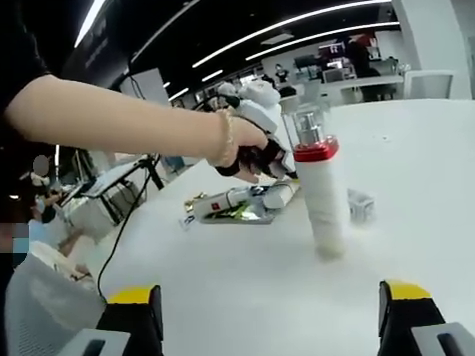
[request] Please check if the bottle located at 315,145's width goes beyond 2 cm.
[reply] yep
